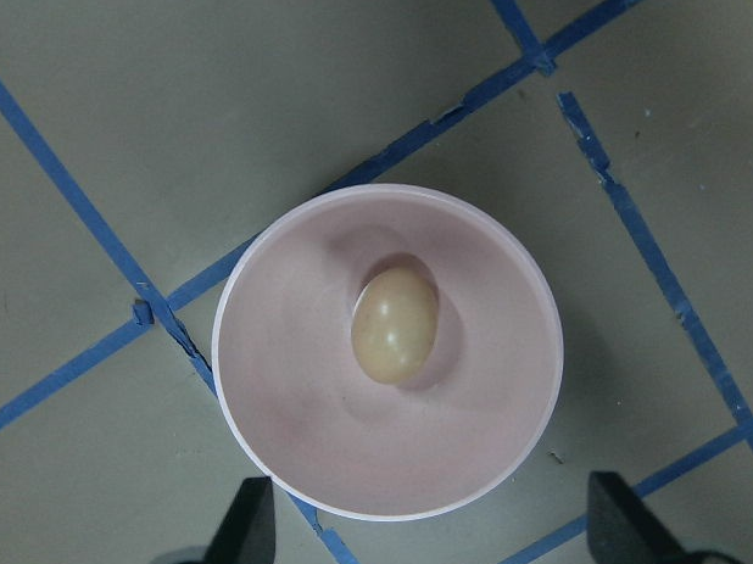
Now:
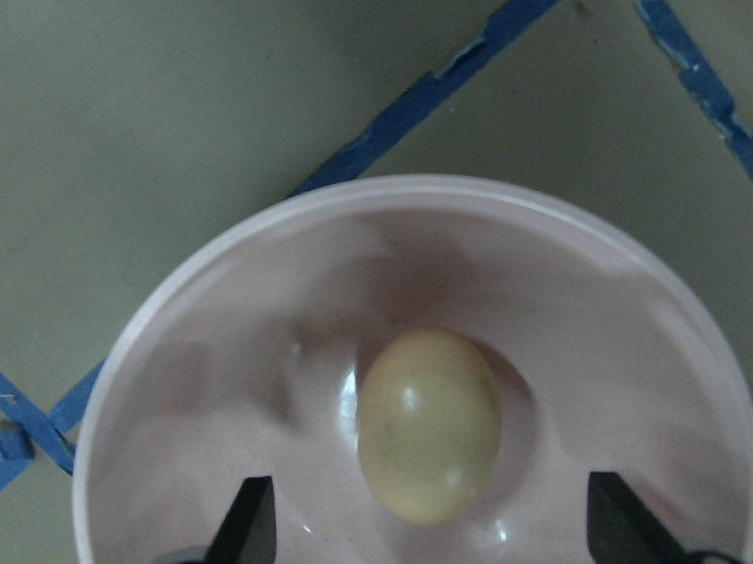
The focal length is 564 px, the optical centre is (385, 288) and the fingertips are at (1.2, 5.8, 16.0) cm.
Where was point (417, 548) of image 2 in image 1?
[382, 408]
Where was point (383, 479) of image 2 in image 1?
[363, 352]
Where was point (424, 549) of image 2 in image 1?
[387, 409]
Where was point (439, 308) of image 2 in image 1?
[412, 261]
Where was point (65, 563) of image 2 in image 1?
[161, 393]
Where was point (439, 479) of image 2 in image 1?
[395, 358]
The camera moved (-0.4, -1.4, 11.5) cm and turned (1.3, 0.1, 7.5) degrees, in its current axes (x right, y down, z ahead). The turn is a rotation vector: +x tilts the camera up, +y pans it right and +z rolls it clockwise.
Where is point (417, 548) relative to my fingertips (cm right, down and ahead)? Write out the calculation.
Same point in image 1: (382, 408)
Lens distortion: small
Without the rotation = (382, 408) rotated by (-1.3, -0.1, -7.5) degrees = (398, 421)
Shift in y = 421 - 548 = -127 px
Pixels from centre = 421 - 288 = 133 px
Depth = (focal length · move down - pixels from centre · move ahead) / shift = (564 · (-1.4) - 133 · 11.5) / (-127) = (-789.6 - 1529.5) / (-127) = -2319.1 / (-127) = 18.3 cm
Right of the camera = (x - centre x) · depth / focal length = (417 - 385) · 18.3 / 564 = 1.0 cm
Down from the camera = (y - centre y) · depth / focal length = (548 - 288) · 18.3 / 564 = 8.4 cm
Offset = (right, down, depth) - fingertips = (1.0, 8.4, 18.3) - (1.2, 5.8, 16.0) = (-0.2, 2.6, 2.3) cm
If I closed now, would that point be between the fingertips? no
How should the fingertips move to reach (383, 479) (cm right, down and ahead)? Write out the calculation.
Same point in image 1: (363, 352)
Lens distortion: small
Without the rotation = (363, 352) rotated by (-1.3, -0.1, -7.5) degrees = (371, 367)
Shift in y = 367 - 479 = -112 px
Pixels from centre = 367 - 288 = 79 px
Depth = (focal length · move down - pixels from centre · move ahead) / shift = (564 · (-1.4) - 79 · 11.5) / (-112) = (-789.6 - 908.5) / (-112) = -1698.1 / (-112) = 15.2 cm
Right of the camera = (x - centre x) · depth / focal length = (383 - 385) · 15.2 / 564 = -0.1 cm
Down from the camera = (y - centre y) · depth / focal length = (479 - 288) · 15.2 / 564 = 5.1 cm
Offset = (right, down, depth) - fingertips = (-0.1, 5.1, 15.2) - (1.2, 5.8, 16.0) = (-1.3, -0.7, -0.8) cm
If I closed now, would that point be between the fingertips? yes
